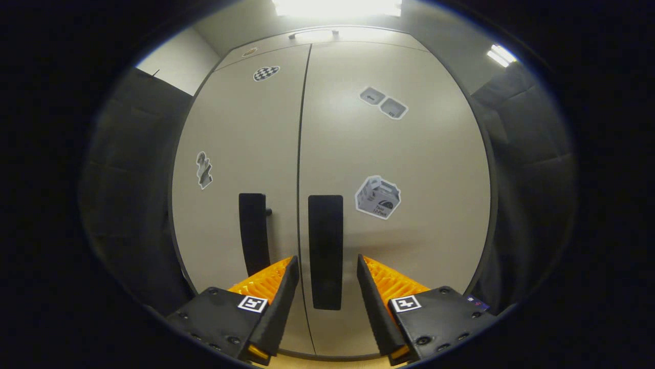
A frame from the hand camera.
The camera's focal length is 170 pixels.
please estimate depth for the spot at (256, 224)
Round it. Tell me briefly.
The spot at (256, 224) sits 14 centimetres from the camera.
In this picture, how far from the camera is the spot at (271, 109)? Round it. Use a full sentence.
The spot at (271, 109) lies at roughly 18 centimetres from the camera.
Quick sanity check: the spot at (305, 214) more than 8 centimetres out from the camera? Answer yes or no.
Yes
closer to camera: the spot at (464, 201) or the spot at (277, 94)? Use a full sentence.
Of the spot at (464, 201) and the spot at (277, 94), the camera is closer to the spot at (464, 201).
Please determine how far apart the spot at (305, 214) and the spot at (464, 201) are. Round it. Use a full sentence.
The vector from the spot at (305, 214) to the spot at (464, 201) has a length of 19 centimetres.
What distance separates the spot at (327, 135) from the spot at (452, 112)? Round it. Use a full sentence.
The spot at (327, 135) and the spot at (452, 112) are 18 centimetres apart.
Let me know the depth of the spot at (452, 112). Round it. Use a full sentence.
Measured from the camera, the spot at (452, 112) is 15 centimetres away.
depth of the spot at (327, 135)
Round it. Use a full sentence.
The distance from the camera to the spot at (327, 135) is 17 centimetres.
